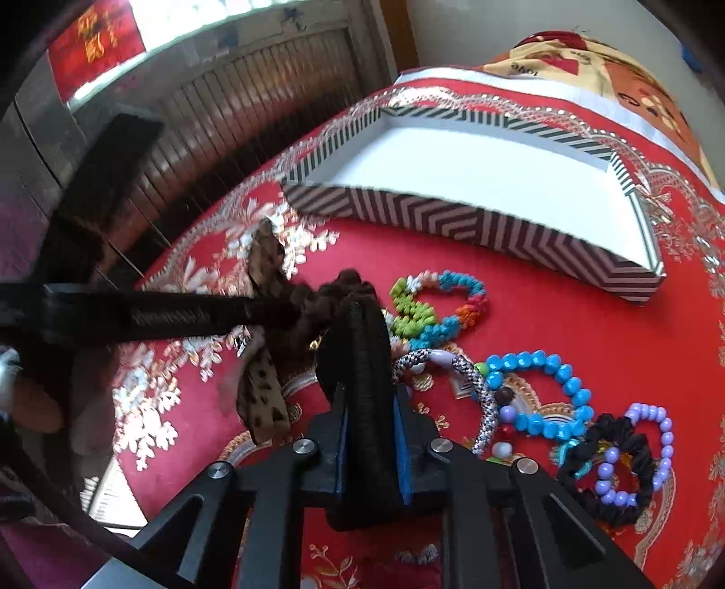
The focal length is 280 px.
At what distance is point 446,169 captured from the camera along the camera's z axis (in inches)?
10.05

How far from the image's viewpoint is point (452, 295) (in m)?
0.178

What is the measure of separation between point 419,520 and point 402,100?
55.7 cm

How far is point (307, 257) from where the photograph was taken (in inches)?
8.99

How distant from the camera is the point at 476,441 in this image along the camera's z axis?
12.3 cm

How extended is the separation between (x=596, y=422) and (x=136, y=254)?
0.606m

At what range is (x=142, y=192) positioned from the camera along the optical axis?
0.319 metres

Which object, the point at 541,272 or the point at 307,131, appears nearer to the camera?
the point at 541,272

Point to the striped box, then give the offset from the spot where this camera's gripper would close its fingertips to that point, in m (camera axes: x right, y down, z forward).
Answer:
(453, 217), offset (0.061, -0.109, 0.051)

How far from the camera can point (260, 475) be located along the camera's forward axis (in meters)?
0.066

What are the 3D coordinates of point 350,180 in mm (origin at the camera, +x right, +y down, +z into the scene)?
(-16, -152, 275)

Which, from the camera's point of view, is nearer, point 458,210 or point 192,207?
point 458,210

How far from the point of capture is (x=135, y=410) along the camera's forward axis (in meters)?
0.188

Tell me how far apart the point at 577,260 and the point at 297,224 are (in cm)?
24.4

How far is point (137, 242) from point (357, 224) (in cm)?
40.6

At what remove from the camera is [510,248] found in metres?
0.175

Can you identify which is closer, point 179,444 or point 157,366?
point 179,444

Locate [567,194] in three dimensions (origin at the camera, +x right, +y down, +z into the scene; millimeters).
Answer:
(205, -129, 208)
